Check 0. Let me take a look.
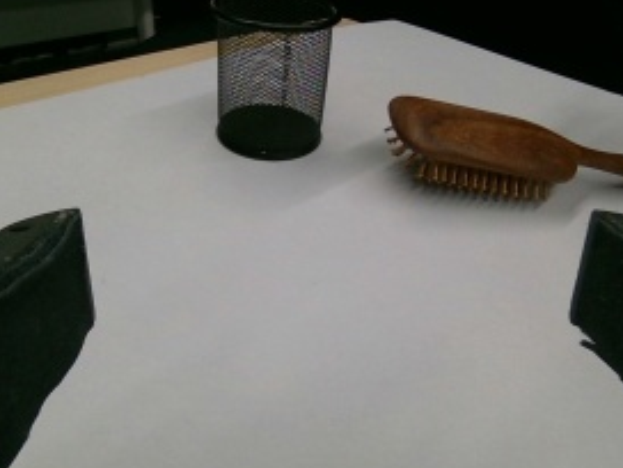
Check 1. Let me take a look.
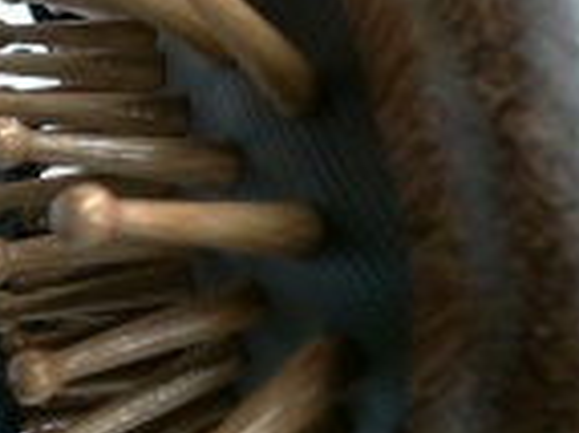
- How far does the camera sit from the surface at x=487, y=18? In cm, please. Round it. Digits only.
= 5
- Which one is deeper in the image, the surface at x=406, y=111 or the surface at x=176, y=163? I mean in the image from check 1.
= surface at x=176, y=163
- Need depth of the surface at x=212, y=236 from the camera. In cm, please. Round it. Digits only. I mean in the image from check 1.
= 7
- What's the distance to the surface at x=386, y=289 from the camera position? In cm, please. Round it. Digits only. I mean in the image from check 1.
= 7
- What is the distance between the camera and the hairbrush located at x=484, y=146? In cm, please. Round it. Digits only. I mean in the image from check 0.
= 32
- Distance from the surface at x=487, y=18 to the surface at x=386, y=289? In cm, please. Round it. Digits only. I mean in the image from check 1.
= 2
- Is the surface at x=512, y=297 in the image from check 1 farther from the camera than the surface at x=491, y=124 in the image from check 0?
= Nope
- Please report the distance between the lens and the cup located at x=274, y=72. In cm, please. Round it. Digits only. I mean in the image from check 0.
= 33
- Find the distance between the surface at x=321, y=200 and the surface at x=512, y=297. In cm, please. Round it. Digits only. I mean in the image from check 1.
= 2
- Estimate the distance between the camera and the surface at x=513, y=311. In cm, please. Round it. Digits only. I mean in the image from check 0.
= 27
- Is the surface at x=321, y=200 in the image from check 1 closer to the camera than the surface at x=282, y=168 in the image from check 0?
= Yep
